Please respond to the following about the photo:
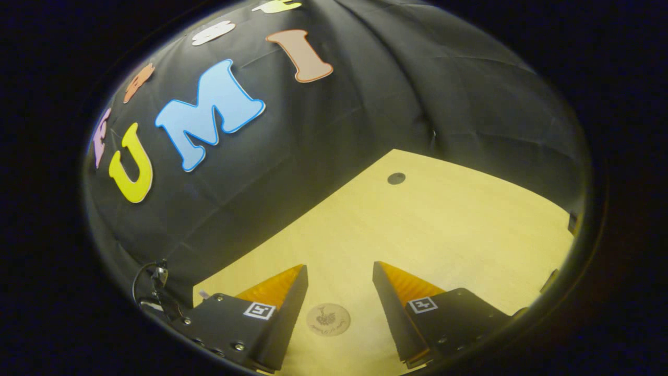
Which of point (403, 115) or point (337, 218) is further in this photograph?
point (403, 115)

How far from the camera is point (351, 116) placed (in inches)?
20.44

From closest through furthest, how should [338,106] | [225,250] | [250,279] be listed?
1. [250,279]
2. [338,106]
3. [225,250]

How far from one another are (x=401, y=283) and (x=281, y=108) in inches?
20.45

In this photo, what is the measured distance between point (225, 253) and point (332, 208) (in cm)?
48.8

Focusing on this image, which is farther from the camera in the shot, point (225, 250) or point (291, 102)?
point (225, 250)

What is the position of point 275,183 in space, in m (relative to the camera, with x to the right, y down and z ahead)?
(-0.170, -0.076, 0.517)

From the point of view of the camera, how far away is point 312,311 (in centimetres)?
26.3

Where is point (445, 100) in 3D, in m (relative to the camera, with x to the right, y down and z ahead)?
(0.391, -0.400, 0.377)

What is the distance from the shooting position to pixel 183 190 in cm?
42.3

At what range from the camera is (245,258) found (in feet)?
1.689

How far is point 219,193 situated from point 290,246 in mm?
303

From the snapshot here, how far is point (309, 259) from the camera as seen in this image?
390 mm

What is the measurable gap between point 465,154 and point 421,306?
671 millimetres

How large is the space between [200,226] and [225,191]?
0.202 metres

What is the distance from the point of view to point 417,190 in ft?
1.303

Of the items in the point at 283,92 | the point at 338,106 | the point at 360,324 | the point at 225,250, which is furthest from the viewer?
the point at 225,250

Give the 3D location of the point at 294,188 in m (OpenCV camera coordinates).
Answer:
(-0.114, -0.058, 0.550)

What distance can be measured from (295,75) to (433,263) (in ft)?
2.066

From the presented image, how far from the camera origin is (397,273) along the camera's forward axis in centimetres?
11.3

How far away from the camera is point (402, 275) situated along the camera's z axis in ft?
0.355

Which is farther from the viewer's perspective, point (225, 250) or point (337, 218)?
point (225, 250)

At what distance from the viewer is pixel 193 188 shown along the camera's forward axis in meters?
0.435
